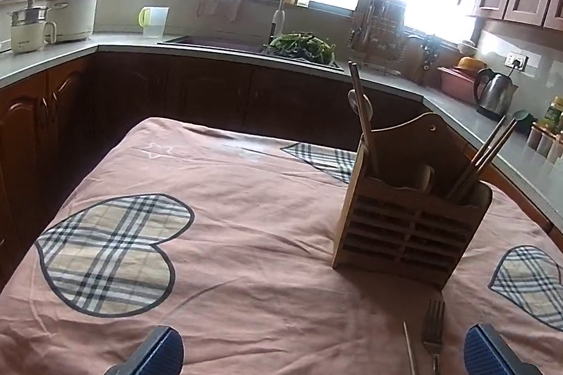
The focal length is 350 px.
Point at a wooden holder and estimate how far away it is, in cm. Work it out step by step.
Position in the image: (395, 230)
Edge pixels: (397, 275), (440, 117)
Size in the image = √((440 − 397)² + (275 − 117)²) = 164 px
True size ≈ 18.6 cm
Depth = focal length × true size ÷ size in the image = 350 × 18.6 ÷ 164 = 39.7 cm
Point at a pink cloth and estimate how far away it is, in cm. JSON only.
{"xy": [281, 332], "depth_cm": 29.9}
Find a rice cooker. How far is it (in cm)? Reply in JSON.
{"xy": [71, 0], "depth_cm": 100.6}
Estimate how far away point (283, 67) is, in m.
1.280
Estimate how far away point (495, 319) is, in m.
0.379
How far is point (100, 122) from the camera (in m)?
1.298
